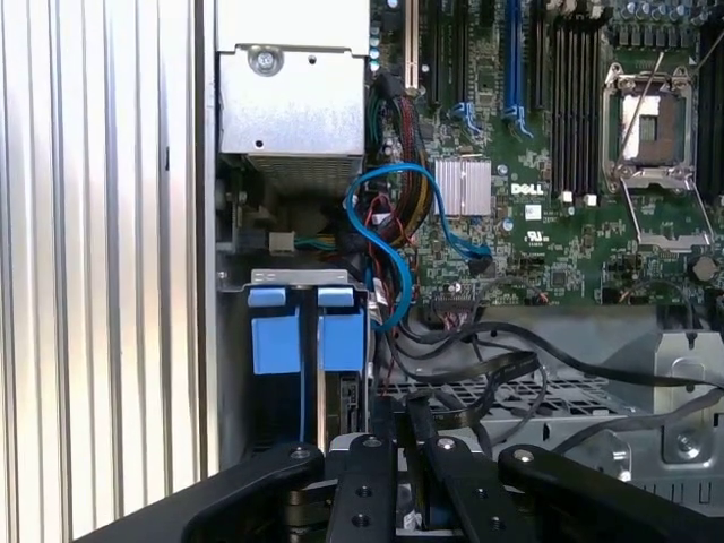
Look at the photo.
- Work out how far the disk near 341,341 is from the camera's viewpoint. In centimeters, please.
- 20.7 cm.
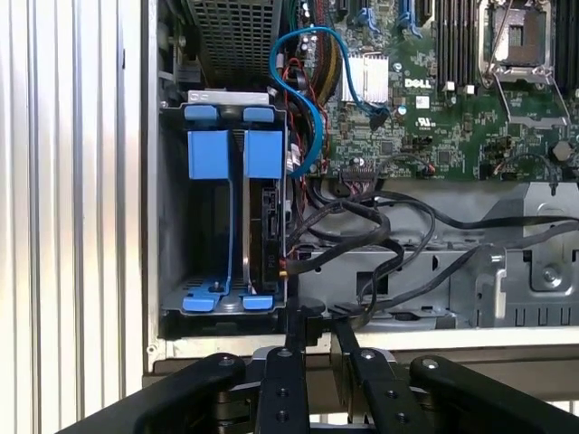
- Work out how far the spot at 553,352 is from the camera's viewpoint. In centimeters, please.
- 20.2 cm.
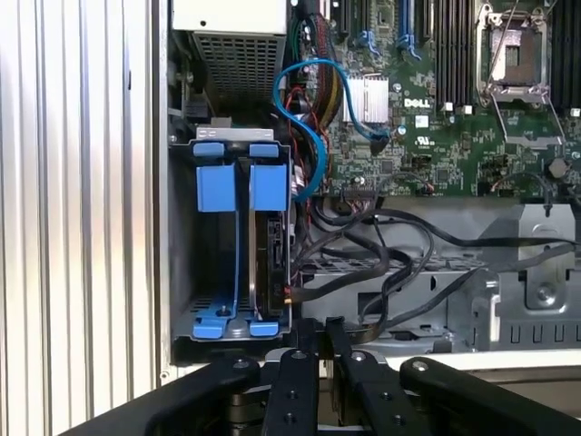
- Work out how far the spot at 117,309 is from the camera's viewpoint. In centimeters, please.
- 34.7 cm.
